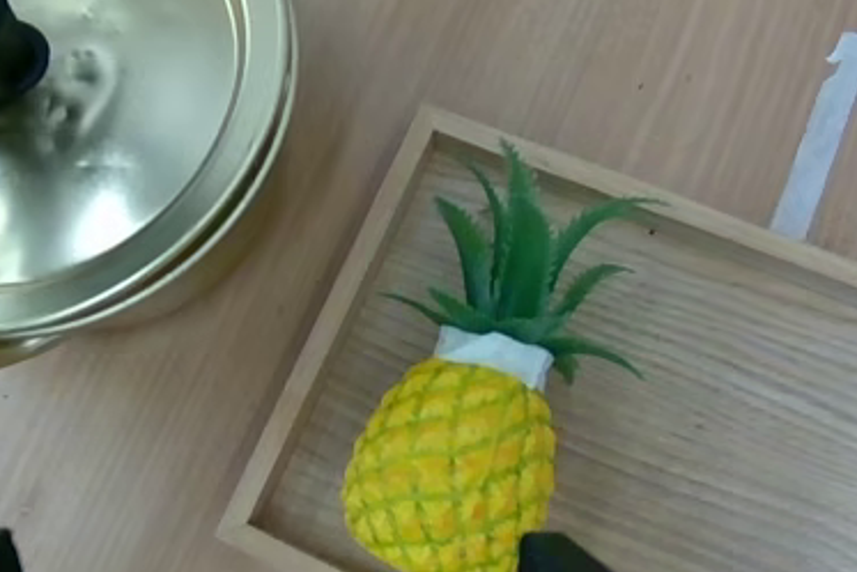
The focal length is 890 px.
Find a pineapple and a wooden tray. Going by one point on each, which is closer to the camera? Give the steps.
Pineapple: at (449, 478), depth: about 23.1 cm
Wooden tray: at (848, 472), depth: about 27.3 cm
Compare the depths: 23.1 < 27.3
Closer: pineapple
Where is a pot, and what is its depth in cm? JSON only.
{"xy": [31, 226], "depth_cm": 26.0}
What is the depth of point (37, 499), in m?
0.315
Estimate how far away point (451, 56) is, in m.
0.334
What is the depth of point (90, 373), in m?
0.324
